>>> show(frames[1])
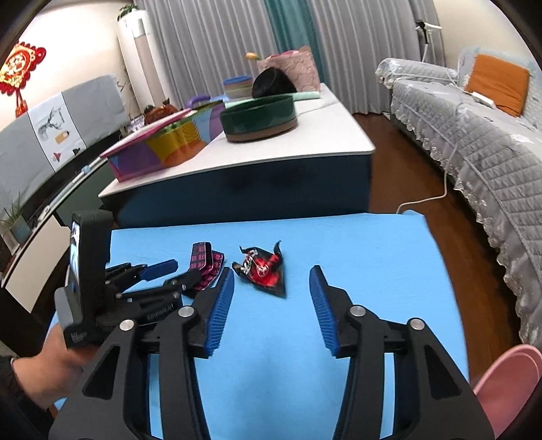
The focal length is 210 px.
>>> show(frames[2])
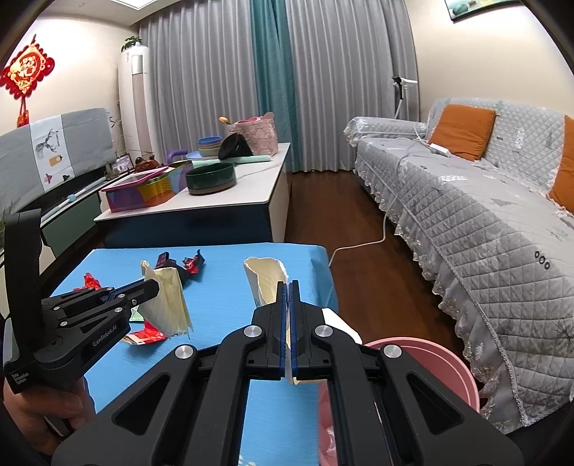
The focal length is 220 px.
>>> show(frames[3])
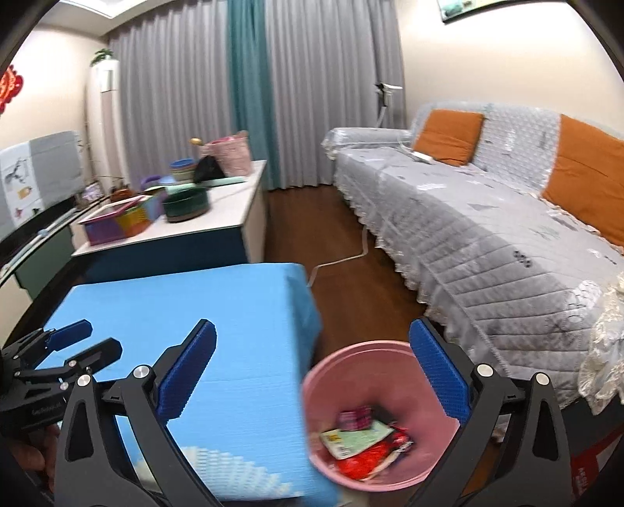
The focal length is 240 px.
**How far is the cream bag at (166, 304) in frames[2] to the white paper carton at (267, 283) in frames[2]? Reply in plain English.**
Estimated: 14.5 centimetres.

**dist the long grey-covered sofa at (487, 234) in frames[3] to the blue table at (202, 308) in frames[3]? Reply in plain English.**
Approximately 61.3 centimetres.

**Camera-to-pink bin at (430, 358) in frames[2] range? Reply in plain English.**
About 25.6 centimetres from the camera.

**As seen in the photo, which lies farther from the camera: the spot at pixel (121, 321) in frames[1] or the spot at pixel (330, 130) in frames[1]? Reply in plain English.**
The spot at pixel (330, 130) in frames[1], it's more distant.

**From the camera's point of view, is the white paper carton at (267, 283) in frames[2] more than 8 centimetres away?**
yes

